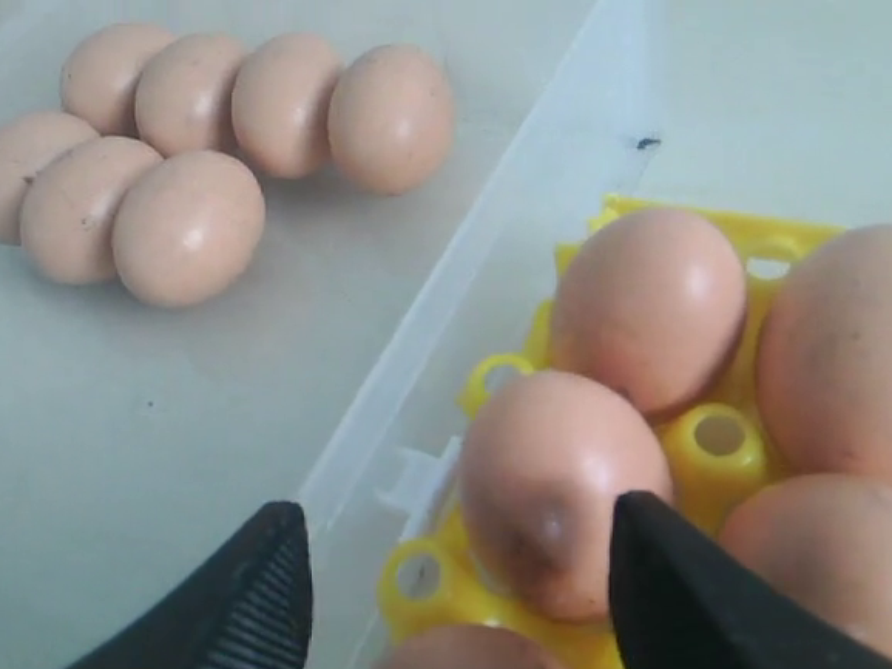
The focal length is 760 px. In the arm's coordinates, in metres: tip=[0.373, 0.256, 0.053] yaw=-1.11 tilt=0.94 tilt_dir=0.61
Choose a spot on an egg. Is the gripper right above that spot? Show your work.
Egg: at (557, 487)
Where the gripper would land: (488, 608)
Error right in the image ≈ 0.016 m
Error up in the image ≈ 0.014 m
Image right, in the arm's axes = (cos(yaw), sin(yaw)) = (cos(-1.11), sin(-1.11)) = (0.445, -0.896)
Image up, in the arm's axes = (-sin(yaw), cos(yaw)) = (0.896, 0.445)
Move = error right × image right + error up × image up = 0.016 × (0.445, -0.896) + 0.014 × (0.896, 0.445) = (0.020, -0.008) m
Target = tip + move = (0.373, 0.256) + (0.020, -0.008) = (0.393, 0.248) m
Distance to move = √(0.020² + (-0.008)²) = 0.022 m
Lined up (within 0.02 m)? 0.022 ≥ 0.02, so no
